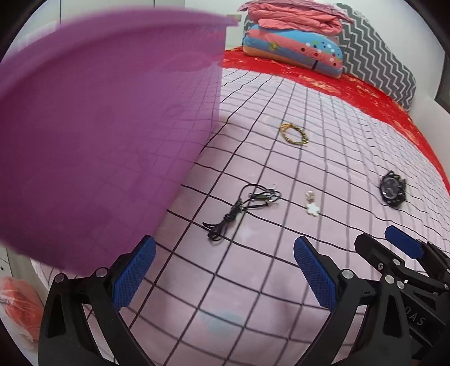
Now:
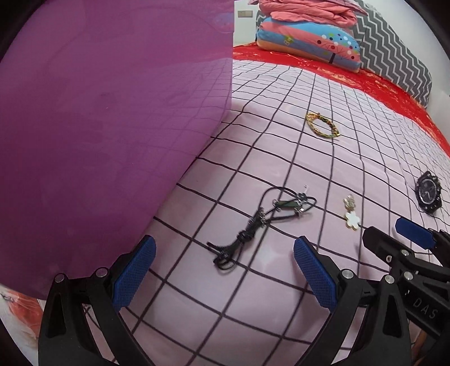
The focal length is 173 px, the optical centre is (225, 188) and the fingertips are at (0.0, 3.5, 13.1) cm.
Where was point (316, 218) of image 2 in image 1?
[282, 207]
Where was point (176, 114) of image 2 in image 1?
[176, 126]
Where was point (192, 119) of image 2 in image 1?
[190, 131]
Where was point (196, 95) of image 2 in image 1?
[190, 107]
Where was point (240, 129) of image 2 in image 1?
[225, 139]
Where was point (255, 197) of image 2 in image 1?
[235, 192]
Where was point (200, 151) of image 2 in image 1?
[196, 157]
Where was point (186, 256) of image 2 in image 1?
[183, 241]
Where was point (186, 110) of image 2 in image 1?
[184, 123]
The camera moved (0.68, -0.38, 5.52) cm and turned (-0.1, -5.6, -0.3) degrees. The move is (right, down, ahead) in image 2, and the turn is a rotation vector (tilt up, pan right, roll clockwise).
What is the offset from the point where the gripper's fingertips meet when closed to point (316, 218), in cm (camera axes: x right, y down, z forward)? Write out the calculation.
In image 1: (282, 207)
Lens distortion: too large to triangulate
Depth by eye ~ 13.6 cm
Right of the camera ~ 8.0 cm
Down from the camera ~ 2.7 cm
Offset = (right, down, depth) - fingertips = (8.0, 2.7, 13.6) - (0.0, 3.5, 13.1) = (8.0, -0.8, 0.5) cm
Would the fingertips close on that exact spot? no
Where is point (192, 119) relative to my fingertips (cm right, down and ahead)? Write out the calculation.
In image 1: (190, 131)
Lens distortion: small
Corrected for the turn = (190, 131) rotated by (0.1, 5.6, 0.3) degrees = (208, 131)
Disparity in x = 208 - 192 = 16 px
Pixels from centre = 208 - 225 = -17 px
Depth = (focal length * move right - pixels from centre * move ahead) / disparity = (173 * 0.68 - (-17) * 5.52) / 16 = (117.64 - (-93.84)) / 16 = 211.48 / 16 = 13.2 cm
Right of the camera ~ -2.7 cm
Down from the camera ~ -5.7 cm
Offset = (right, down, depth) - fingertips = (-2.7, -5.7, 13.2) - (0.0, 3.5, 13.1) = (-2.7, -9.2, 0.1) cm
Would the fingertips close on that exact spot? no
